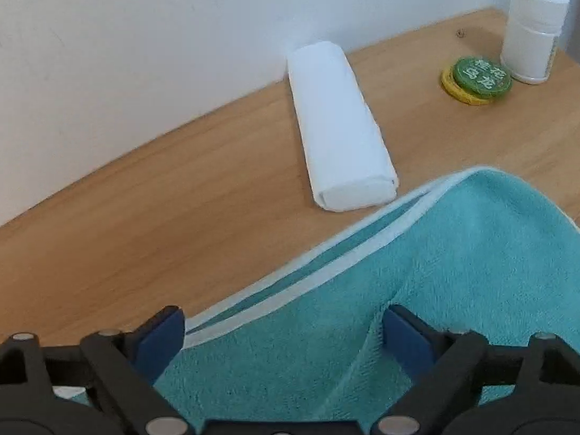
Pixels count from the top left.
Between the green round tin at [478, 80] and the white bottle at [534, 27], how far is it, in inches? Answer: 2.5 inches.
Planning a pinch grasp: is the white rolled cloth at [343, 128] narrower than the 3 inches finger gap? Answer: Yes.
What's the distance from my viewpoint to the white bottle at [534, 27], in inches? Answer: 8.5 inches.
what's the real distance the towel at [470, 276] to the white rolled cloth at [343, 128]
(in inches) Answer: 4.1 inches.
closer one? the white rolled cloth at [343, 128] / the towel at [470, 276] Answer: The towel.
